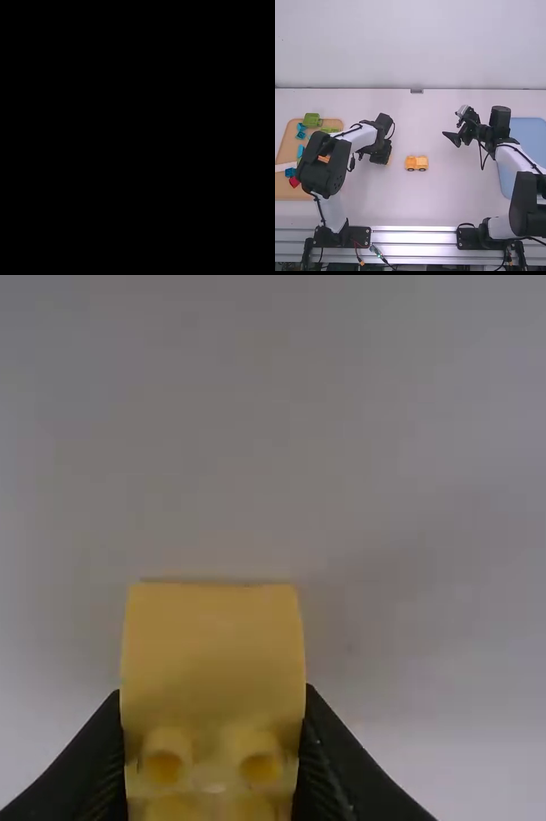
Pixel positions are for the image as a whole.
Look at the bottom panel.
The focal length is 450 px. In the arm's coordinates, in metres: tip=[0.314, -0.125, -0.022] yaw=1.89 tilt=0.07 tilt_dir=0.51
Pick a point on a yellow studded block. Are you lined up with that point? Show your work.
Yellow studded block: pixel (213, 651)
Going straight down, the gripper lands at: (210, 713)
Error right in the picture: about 0.001 m
Error up in the picture: about 0.024 m
Picture right, in the arm's axes = (cos(yaw), sin(yaw)) = (cos(1.89), sin(1.89)) = (-0.314, 0.949)
Picture up, in the arm's axes = (-sin(yaw), cos(yaw)) = (-0.949, -0.314)
Move = error right * picture right + error up * picture up = 0.001 * (-0.314, 0.949) + 0.024 * (-0.949, -0.314) = (-0.023, -0.007) m
Goal = tip + move = (0.314, -0.125) + (-0.023, -0.007) = (0.291, -0.132) m
Length of the move = sqrt((-0.023)^2 + (-0.007)^2) = 0.024 m
Lined up (within 0.02 m)? 0.024 >= 0.02, so no
